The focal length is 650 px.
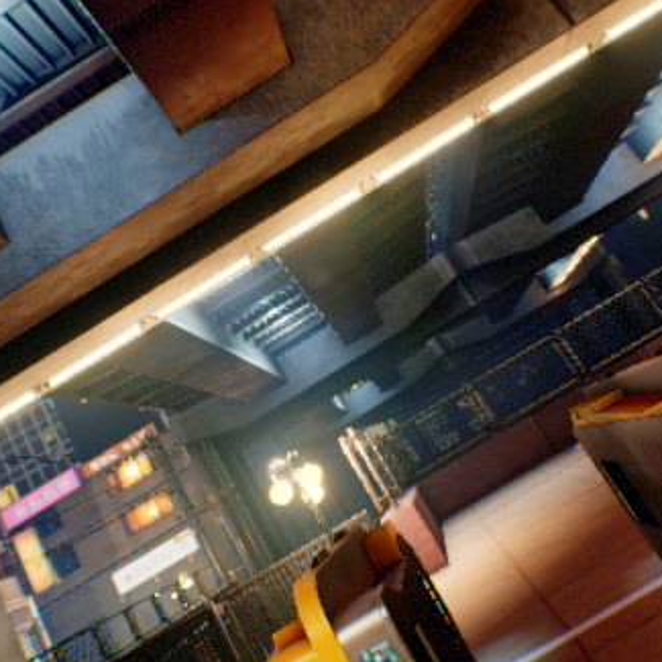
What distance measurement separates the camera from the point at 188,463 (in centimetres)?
4456

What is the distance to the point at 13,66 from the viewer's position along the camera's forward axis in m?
9.44

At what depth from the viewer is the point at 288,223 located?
39.6ft

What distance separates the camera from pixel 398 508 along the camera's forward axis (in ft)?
29.4

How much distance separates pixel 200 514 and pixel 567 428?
3415 centimetres

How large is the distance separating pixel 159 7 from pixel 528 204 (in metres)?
26.6

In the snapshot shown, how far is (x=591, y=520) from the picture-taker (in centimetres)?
656

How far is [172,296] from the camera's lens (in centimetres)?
1217

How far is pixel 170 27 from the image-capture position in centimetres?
841

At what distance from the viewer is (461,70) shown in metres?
11.4

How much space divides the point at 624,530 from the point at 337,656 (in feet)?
13.6

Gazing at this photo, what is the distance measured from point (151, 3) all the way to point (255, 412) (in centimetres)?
2528

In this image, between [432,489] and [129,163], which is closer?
[129,163]

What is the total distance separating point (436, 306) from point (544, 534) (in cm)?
2621

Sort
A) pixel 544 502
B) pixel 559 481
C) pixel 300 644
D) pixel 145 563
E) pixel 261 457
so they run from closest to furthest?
1. pixel 300 644
2. pixel 544 502
3. pixel 559 481
4. pixel 145 563
5. pixel 261 457

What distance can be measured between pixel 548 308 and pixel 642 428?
190 feet

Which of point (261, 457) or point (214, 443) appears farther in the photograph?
point (261, 457)

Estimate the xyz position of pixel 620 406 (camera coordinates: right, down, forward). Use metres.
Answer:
(1.42, 0.37, 3.26)

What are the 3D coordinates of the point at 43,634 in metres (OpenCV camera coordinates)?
(-14.86, 15.63, 33.50)

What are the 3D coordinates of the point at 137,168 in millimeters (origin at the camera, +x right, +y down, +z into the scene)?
(-3122, -2626, 10382)

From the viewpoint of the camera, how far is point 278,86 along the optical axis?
10.3 meters

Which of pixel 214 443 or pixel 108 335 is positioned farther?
pixel 214 443

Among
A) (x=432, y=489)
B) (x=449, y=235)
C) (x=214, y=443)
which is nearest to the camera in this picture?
(x=432, y=489)
